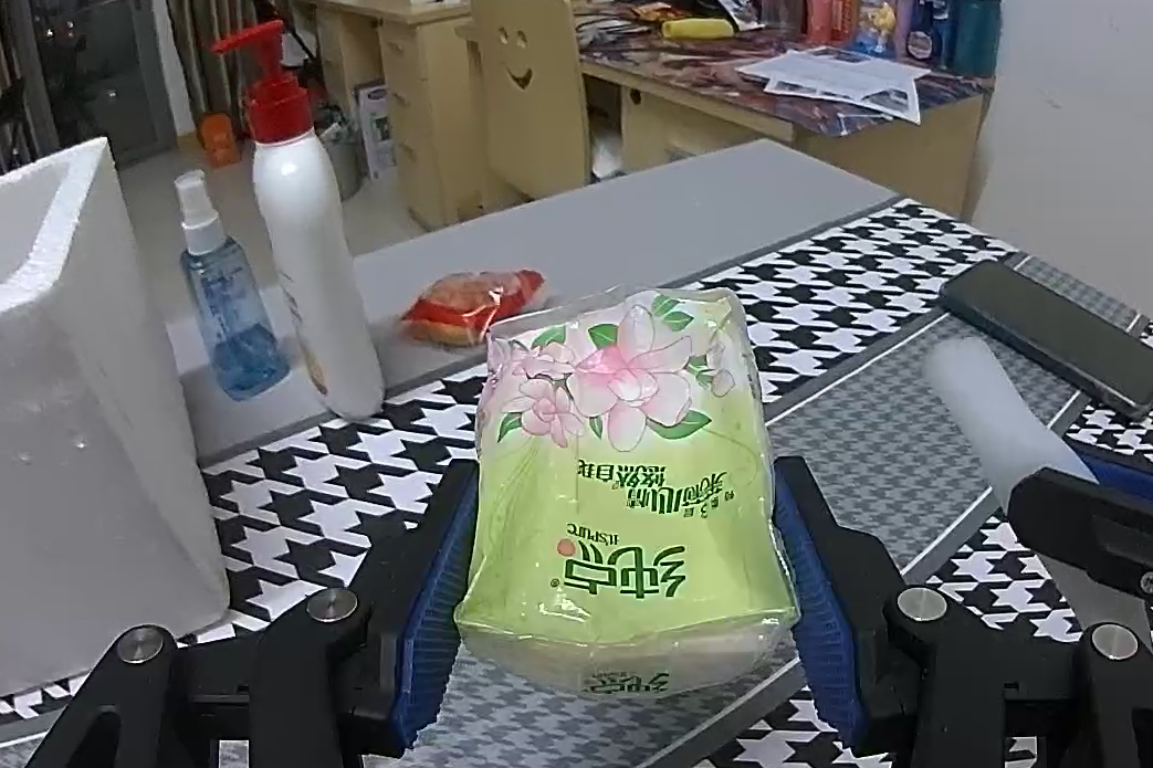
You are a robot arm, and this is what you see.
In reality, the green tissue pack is 5.1 cm wide.
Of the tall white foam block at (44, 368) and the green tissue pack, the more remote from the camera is the tall white foam block.
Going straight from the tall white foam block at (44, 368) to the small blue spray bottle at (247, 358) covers 20.1 cm.
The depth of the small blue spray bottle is 34.0 cm.
